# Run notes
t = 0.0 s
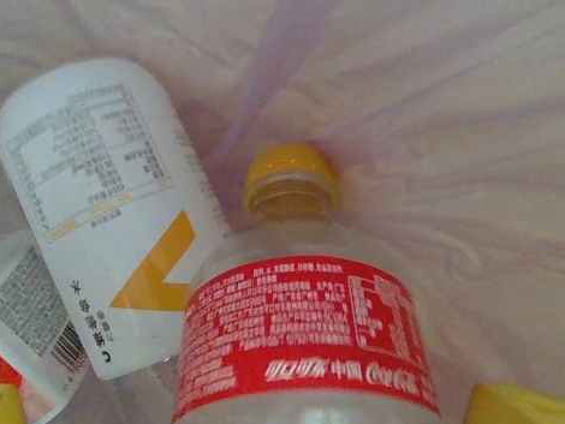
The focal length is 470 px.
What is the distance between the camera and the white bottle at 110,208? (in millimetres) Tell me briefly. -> Maybe 146 mm.
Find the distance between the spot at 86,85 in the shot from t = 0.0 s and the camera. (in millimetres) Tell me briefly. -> Close to 153 mm.
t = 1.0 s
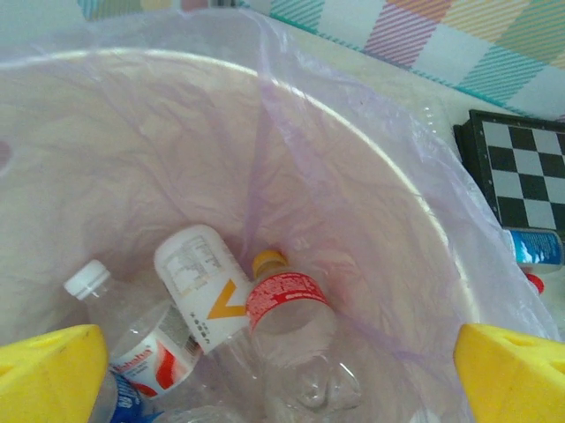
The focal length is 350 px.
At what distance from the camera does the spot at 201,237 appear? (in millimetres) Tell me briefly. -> Approximately 308 mm.
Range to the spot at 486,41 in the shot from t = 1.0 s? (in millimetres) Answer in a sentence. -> I'd say 514 mm.
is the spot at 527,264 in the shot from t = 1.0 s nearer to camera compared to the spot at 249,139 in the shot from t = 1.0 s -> No.
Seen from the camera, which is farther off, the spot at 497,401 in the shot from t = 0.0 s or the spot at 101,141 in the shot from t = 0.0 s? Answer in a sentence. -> It would be the spot at 101,141 in the shot from t = 0.0 s.
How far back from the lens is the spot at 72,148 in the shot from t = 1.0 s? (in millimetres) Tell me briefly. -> 194 mm from the camera.
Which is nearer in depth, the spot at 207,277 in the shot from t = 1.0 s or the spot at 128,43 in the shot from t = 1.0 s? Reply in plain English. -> Going with the spot at 128,43 in the shot from t = 1.0 s.
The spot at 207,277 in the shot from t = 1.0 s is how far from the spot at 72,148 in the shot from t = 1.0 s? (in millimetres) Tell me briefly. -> Roughly 145 mm.
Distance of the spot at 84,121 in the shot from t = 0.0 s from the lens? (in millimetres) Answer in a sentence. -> It's roughly 150 mm from the lens.
